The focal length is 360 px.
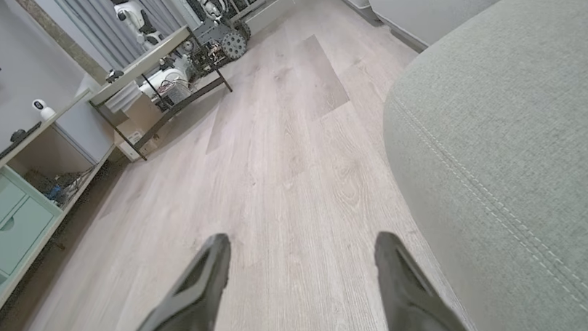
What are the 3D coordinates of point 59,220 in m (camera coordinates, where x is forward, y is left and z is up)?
(1.757, 1.140, -0.267)

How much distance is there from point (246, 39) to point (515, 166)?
11.021ft

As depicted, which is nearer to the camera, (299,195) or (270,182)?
(299,195)

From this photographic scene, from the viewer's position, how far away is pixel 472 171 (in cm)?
31.6

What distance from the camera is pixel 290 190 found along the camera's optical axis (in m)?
1.117

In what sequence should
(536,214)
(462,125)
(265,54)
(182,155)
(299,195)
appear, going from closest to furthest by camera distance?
(536,214) → (462,125) → (299,195) → (182,155) → (265,54)

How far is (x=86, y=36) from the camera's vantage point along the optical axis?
3.315 meters

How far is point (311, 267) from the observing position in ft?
2.676

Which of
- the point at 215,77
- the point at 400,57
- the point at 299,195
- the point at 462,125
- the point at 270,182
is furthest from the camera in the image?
the point at 215,77

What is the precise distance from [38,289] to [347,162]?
1.641m

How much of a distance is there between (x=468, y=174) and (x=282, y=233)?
699mm

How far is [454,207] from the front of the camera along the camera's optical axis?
0.332 metres

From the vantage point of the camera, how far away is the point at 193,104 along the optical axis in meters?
2.769

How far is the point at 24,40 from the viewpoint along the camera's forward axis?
2.653m

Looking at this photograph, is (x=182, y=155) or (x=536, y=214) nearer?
(x=536, y=214)

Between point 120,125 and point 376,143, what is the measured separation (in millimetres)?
1771

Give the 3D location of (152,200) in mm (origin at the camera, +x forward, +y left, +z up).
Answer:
(1731, 673, -169)

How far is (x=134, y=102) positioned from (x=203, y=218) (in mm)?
1401

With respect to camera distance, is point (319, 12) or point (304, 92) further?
point (319, 12)

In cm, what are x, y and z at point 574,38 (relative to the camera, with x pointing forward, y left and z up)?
(32.3, -25.2, 11.4)

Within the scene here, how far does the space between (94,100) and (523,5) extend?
2258mm

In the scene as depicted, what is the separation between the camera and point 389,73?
134.4cm

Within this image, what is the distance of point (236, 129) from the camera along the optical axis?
5.975 ft
